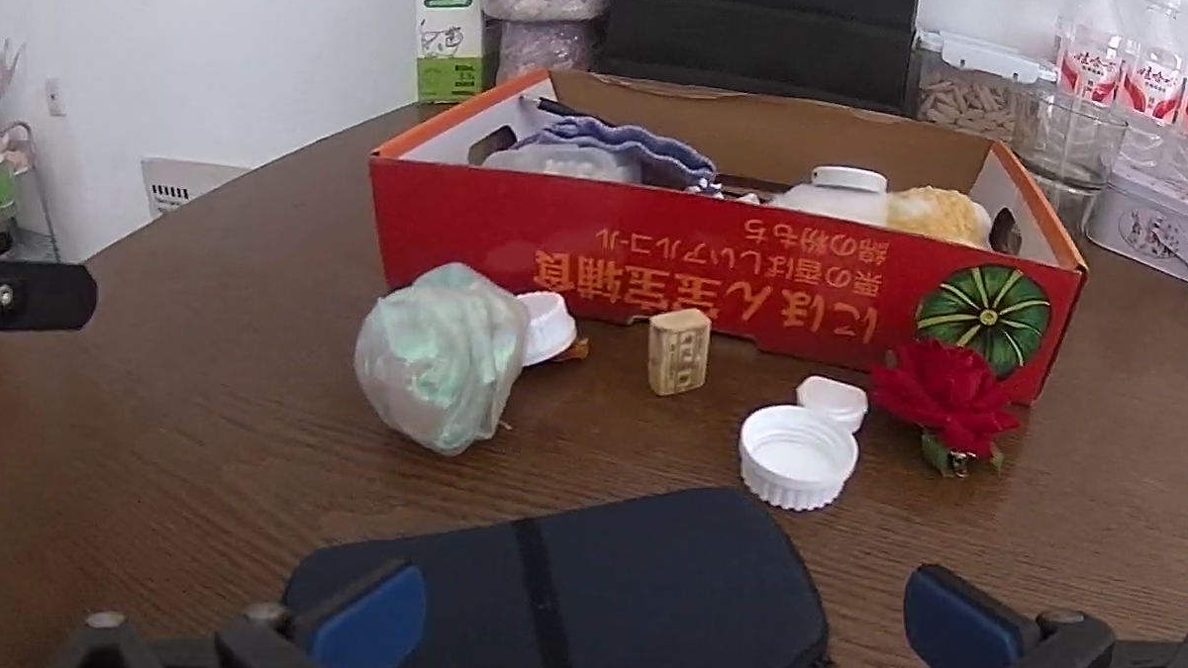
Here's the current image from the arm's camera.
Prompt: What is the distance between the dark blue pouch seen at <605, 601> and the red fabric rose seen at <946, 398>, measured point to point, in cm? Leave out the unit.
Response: 15.9

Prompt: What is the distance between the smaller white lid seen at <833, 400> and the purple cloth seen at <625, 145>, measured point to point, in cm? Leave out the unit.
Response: 16.6

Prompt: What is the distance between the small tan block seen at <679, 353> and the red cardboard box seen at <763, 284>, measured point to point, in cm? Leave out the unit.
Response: 5.2

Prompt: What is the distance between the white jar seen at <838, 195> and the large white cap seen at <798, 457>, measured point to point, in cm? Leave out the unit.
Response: 17.3

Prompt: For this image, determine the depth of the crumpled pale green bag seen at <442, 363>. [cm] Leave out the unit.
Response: 24.2

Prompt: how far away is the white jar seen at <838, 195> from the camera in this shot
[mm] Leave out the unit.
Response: 366

